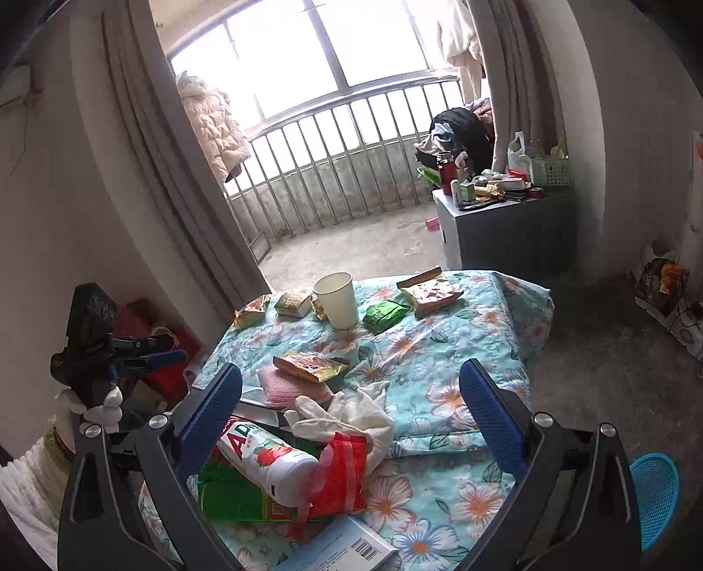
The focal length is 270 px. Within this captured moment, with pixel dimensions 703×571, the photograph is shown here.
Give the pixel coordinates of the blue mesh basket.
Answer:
[655, 496]

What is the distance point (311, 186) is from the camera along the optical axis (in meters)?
2.261

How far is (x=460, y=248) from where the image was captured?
976 mm

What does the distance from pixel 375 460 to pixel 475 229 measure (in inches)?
35.58

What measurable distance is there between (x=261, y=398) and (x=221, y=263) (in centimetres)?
123.9

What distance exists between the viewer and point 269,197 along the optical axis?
235.1 cm

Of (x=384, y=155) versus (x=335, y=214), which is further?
(x=335, y=214)

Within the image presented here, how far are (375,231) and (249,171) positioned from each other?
4.205 feet

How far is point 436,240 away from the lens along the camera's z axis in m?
1.623

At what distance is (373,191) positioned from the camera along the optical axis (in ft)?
7.368

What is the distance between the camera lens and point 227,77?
172.4 centimetres

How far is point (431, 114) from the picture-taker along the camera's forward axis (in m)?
1.758

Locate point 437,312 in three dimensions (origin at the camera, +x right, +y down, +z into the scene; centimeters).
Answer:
(14.9, 3.6, 43.7)

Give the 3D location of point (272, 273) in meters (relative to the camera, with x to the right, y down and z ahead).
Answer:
(-0.594, -0.132, 2.051)

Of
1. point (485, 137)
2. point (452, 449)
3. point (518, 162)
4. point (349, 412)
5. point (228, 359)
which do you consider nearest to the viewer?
point (452, 449)

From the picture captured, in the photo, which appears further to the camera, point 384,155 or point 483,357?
point 384,155

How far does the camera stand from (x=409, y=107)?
5.734ft

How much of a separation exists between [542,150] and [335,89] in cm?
179.7
